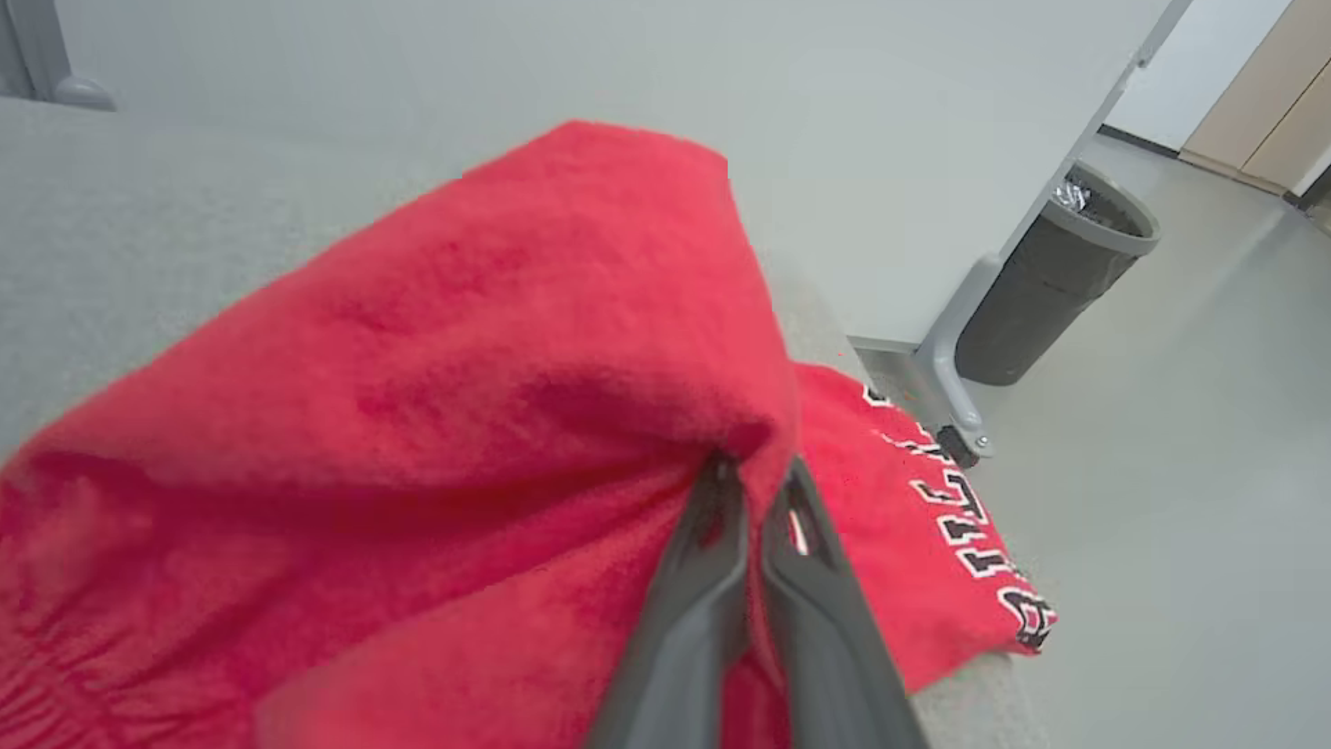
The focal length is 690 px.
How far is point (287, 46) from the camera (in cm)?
54.3
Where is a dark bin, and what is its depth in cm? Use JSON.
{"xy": [1081, 247], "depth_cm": 93.3}
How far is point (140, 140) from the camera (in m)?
0.277
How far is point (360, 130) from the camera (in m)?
0.598
